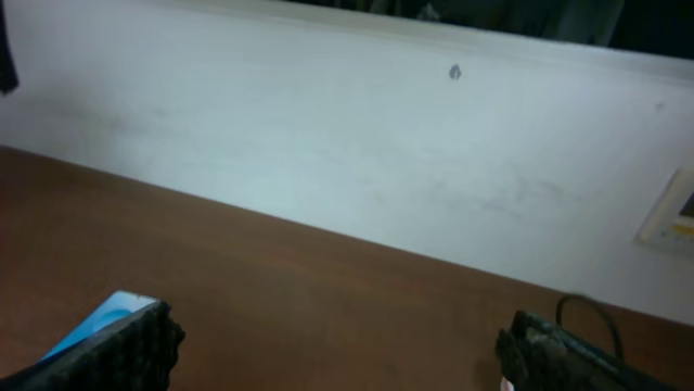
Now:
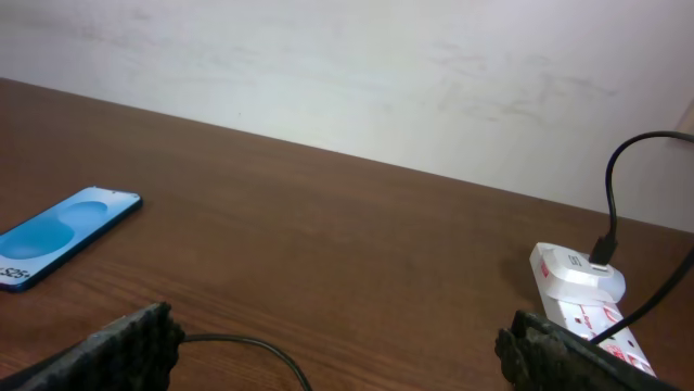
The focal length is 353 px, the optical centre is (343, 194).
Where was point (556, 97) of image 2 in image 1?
[533, 197]
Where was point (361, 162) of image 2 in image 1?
[356, 243]
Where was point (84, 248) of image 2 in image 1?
hidden
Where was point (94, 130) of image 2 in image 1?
[116, 217]
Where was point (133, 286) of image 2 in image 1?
out of view
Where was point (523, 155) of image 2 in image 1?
[504, 243]
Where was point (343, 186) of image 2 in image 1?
[338, 275]
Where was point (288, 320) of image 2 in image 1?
out of view
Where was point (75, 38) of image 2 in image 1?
[99, 124]
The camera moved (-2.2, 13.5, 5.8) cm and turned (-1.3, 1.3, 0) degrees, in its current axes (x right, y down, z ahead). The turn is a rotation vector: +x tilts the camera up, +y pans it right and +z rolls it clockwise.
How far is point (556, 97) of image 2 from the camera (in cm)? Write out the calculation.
Match in image 1: (533, 197)
Lens distortion: small
With the camera's turn undone = (533, 197) rotated by (1.3, -1.3, 0) degrees = (523, 189)
Disparity in y = 189 - 97 = 92 px
Pixels from centre = 189 - 194 = -5 px
Depth = (focal length × move down - pixels from centre × move ahead) / disparity = (353 × 13.5 - (-5) × 5.8) / 92 = (4765.5 - (-29)) / 92 = 4794.5 / 92 = 52.1 cm
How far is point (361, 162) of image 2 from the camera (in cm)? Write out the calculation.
Match in image 1: (356, 243)
Lens distortion: small
With the camera's turn undone = (356, 243) rotated by (1.3, -1.3, 0) degrees = (348, 235)
Disparity in y = 235 - 162 = 73 px
Pixels from centre = 235 - 194 = 41 px
Depth = (focal length × move down - pixels from centre × move ahead) / disparity = (353 × 13.5 - 41 × 5.8) / 73 = (4765.5 - 237.8) / 73 = 4527.7 / 73 = 62.0 cm
